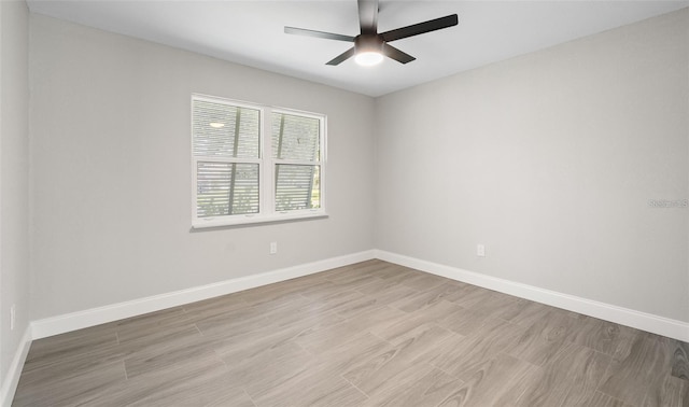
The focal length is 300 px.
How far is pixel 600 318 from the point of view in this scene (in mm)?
2709

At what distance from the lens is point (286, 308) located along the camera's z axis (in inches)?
116

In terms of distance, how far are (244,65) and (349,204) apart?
2.29 m

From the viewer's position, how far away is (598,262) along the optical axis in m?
2.74

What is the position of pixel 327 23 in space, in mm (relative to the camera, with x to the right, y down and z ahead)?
(-143, -1545, 2559)

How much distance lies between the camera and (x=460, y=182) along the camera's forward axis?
12.4 ft

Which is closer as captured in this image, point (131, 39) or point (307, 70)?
point (131, 39)

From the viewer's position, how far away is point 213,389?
5.85 ft

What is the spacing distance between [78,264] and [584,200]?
14.9ft

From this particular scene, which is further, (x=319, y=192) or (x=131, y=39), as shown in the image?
(x=319, y=192)

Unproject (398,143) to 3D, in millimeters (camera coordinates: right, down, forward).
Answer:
(815, -896, 4480)

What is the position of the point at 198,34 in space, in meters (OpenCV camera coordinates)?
(-1.33, -1.54, 2.73)

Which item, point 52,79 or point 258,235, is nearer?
point 52,79

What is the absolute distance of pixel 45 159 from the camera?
2385 mm

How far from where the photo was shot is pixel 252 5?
231 cm

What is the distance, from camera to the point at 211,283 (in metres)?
3.23

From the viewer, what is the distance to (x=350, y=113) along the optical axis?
4.50 m

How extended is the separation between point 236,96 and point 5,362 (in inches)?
110

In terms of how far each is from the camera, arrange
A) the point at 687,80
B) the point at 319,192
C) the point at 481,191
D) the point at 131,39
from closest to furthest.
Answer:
1. the point at 687,80
2. the point at 131,39
3. the point at 481,191
4. the point at 319,192

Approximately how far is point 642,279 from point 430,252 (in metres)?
2.08

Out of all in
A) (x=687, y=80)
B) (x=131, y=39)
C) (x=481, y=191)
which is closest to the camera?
(x=687, y=80)

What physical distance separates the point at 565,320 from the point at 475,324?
85 centimetres

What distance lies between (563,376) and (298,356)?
1.74 metres
